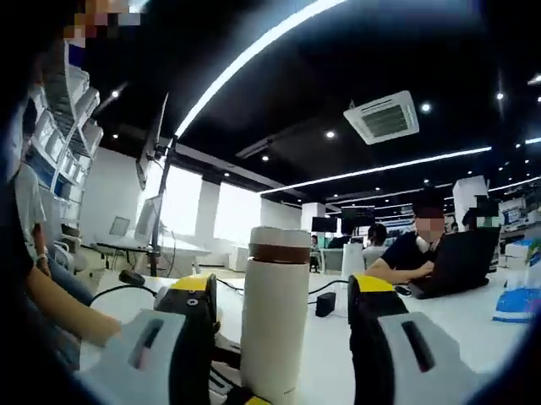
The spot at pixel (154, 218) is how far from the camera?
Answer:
64 cm
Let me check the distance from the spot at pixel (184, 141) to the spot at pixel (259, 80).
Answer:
248 cm
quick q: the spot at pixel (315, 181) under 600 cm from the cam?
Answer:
Yes
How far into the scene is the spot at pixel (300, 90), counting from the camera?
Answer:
221 cm
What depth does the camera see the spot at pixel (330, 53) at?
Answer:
152 cm
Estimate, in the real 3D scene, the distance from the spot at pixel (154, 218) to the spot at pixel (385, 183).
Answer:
568 cm
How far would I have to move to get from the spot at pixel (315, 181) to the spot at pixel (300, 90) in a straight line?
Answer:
291 cm
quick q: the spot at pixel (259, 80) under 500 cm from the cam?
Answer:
Yes
